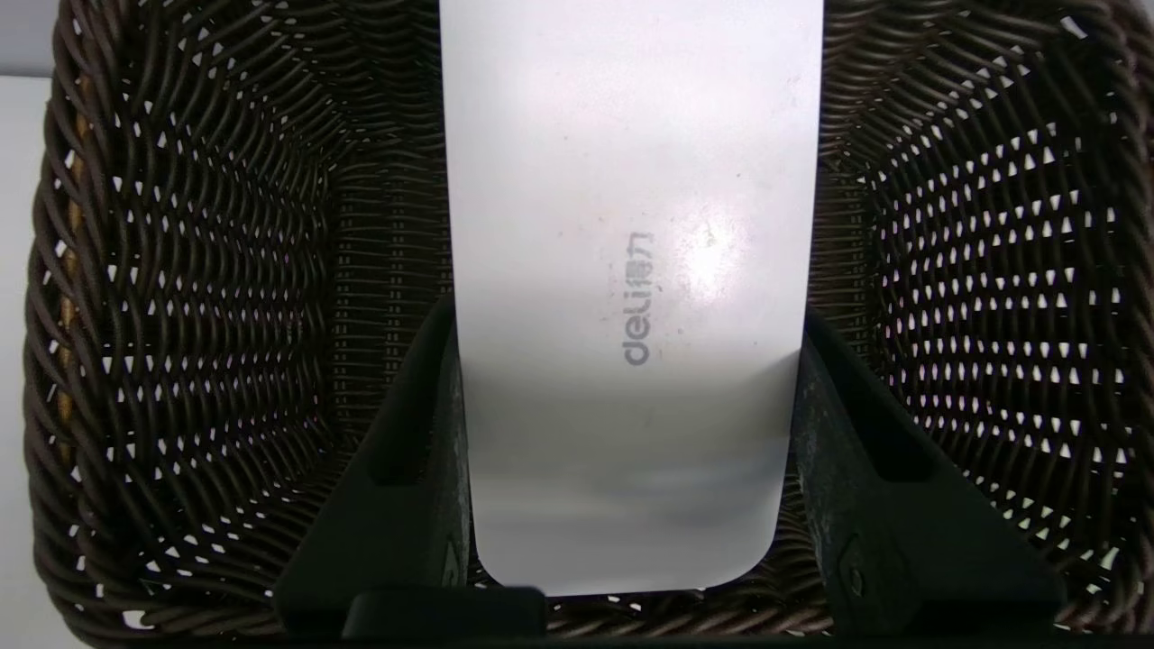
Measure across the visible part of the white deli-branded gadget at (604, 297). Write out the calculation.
Physical size ≈ 6.5 cm
Edge pixels: (456, 297), (804, 297)
Apparent size = 804 - 456 = 348 px
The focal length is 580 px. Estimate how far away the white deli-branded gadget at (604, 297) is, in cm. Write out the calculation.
Depth = focal length × physical size / apparent size = 580 × 6.5 / 348 = 10.8 cm
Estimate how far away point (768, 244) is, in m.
0.106
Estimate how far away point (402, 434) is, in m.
0.091
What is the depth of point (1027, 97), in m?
0.183
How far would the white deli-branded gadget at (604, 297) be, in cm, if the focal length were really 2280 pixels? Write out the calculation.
Depth = focal length × physical size / apparent size = 2280 × 6.5 / 348 = 42.6 cm
